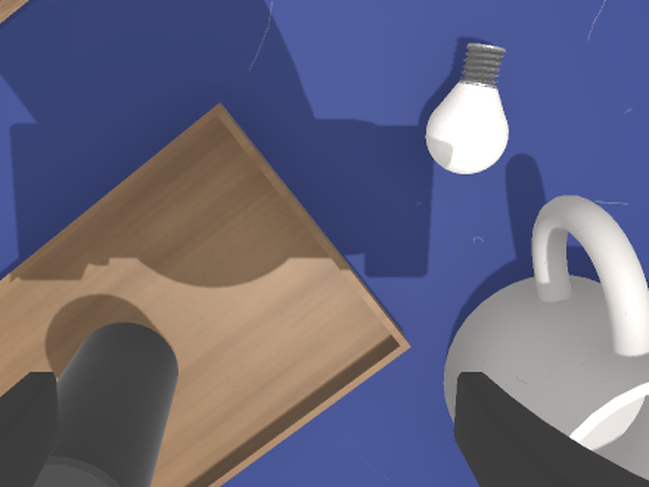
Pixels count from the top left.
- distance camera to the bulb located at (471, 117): 21.1cm.
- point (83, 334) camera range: 23.5cm.
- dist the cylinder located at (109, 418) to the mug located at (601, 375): 12.2cm.
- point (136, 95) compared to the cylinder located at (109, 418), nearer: The cylinder located at (109, 418).
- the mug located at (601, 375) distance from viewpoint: 17.9cm.
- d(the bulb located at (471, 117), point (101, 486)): 14.2cm.
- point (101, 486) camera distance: 15.2cm.
